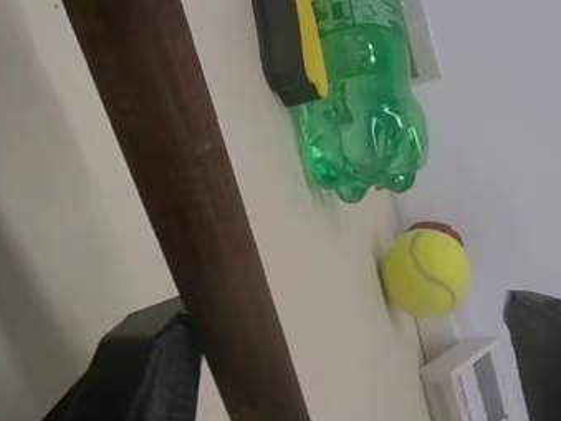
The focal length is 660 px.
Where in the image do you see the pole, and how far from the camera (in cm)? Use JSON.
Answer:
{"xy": [201, 221], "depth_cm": 8.2}

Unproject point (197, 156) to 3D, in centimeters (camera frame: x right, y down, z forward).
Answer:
(-1.0, -0.6, 7.9)

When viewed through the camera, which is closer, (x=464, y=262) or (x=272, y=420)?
(x=272, y=420)

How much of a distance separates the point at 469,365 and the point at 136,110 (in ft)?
1.59

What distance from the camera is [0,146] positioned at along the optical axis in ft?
0.37

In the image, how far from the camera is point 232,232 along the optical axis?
0.277ft

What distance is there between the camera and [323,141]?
329mm

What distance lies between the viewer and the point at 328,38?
1.099 feet

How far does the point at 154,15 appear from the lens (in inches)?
2.87

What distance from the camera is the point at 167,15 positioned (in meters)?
0.07

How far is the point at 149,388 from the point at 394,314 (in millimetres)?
443

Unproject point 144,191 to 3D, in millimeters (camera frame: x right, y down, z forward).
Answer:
(-17, -2, 81)

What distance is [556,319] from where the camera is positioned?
0.276ft

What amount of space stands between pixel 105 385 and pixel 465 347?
51.8cm

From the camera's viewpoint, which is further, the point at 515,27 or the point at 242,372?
the point at 515,27

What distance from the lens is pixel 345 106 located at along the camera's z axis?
0.33 m

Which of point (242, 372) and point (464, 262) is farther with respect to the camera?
point (464, 262)

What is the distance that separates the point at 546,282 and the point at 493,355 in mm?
96
